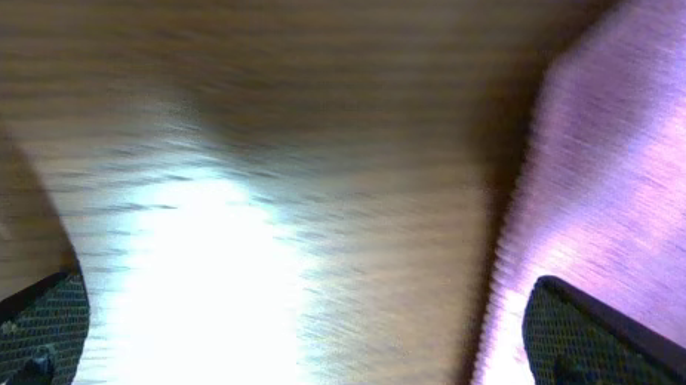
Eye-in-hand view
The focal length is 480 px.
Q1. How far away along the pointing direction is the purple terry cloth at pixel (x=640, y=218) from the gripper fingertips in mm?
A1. The purple terry cloth: 28 mm.

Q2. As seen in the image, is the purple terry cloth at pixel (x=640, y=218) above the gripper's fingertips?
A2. Yes.

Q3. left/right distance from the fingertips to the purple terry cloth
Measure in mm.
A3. Looks like 87 mm to the right.

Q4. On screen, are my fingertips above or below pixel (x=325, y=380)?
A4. In the image, the fingertips are above pixel (x=325, y=380).

